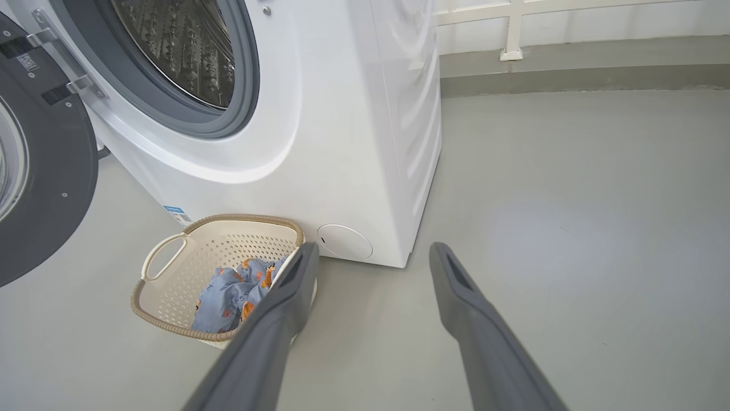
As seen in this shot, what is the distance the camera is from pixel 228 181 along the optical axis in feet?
1.613

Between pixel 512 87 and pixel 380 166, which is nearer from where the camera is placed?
pixel 380 166

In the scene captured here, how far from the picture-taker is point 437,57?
60.0cm

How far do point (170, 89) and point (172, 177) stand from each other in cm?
16.1

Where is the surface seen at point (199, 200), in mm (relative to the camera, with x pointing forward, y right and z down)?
(569, -335, -6)

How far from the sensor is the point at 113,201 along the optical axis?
0.999 m

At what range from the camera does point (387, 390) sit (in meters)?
0.391

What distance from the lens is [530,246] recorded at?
508 millimetres

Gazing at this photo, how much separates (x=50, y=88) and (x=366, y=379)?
648 mm

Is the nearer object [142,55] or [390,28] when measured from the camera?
[390,28]

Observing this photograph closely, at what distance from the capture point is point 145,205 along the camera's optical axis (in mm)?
935

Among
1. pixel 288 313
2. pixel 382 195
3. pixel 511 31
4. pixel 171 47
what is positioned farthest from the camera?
pixel 511 31

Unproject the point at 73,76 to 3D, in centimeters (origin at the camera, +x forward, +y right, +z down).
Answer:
(41.7, -45.4, -19.8)

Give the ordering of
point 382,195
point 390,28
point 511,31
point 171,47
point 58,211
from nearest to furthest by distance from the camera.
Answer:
point 390,28 < point 382,195 < point 58,211 < point 171,47 < point 511,31

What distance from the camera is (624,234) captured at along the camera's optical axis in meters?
0.481

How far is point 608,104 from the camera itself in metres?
0.781

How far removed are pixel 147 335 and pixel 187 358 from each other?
5.08 inches

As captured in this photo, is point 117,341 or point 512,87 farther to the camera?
point 512,87

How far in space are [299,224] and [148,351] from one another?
1.238 ft

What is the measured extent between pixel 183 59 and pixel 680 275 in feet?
2.974

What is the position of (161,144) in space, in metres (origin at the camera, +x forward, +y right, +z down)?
(0.505, -0.369, -0.107)

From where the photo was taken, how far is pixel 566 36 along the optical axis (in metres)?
0.982

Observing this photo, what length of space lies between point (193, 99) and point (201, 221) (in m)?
0.230
